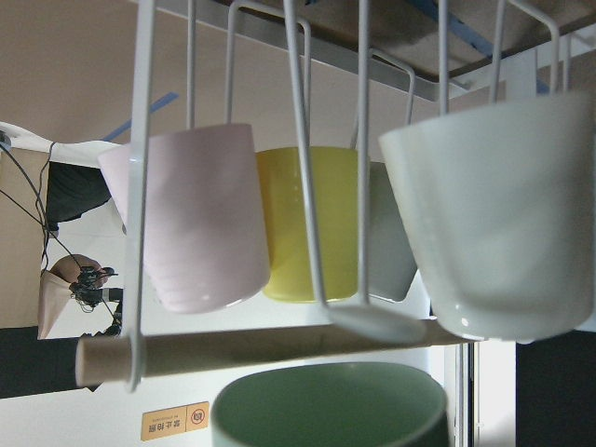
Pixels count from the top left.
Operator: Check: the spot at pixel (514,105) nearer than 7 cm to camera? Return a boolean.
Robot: False
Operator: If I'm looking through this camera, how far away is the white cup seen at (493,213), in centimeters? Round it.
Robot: 14 cm.
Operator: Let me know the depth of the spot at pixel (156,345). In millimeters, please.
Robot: 133 mm.
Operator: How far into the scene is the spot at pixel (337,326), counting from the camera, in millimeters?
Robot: 177 mm.
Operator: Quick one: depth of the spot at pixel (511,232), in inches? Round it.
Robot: 6 in.
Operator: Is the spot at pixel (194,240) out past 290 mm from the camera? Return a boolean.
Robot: False
